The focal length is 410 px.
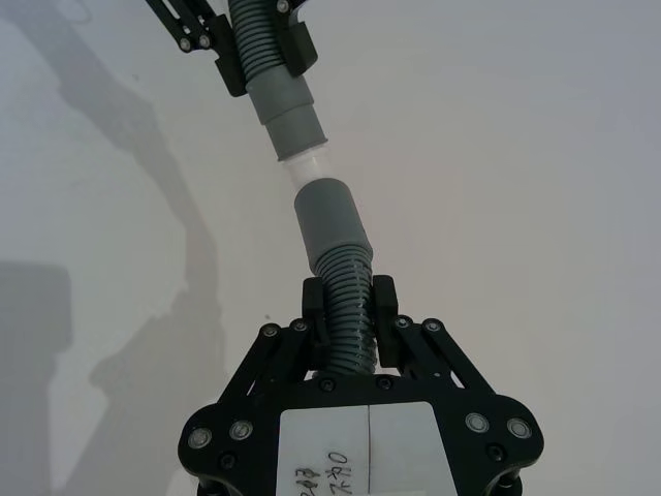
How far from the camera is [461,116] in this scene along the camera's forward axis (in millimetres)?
410

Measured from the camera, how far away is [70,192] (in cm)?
24.7

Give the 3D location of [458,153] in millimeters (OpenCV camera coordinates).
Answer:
(130, -95, 406)

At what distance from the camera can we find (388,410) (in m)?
0.104

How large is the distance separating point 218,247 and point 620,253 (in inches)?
14.15

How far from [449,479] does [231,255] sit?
242mm

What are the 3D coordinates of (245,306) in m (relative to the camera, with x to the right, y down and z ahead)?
(-0.059, 0.041, 0.290)

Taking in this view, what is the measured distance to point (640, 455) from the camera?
13.67 inches

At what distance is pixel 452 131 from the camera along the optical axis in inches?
16.09

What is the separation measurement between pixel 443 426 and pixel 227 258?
23.0 cm

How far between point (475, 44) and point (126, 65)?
333mm

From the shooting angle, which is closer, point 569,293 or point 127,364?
point 127,364

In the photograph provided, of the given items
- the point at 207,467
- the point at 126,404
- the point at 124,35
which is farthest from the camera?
the point at 124,35

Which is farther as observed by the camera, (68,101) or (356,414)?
(68,101)

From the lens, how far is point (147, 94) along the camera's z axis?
325 mm

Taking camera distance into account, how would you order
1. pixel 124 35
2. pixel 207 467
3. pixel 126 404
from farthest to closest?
pixel 124 35, pixel 126 404, pixel 207 467

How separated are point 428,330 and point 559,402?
11.46 inches

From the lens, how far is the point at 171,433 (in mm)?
218

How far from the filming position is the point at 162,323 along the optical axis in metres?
0.245

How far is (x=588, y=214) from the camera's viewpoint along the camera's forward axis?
37.9 cm

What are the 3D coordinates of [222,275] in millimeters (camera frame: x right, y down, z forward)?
(-76, 19, 291)

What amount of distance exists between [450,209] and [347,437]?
13.16 inches

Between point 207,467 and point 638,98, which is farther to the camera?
point 638,98
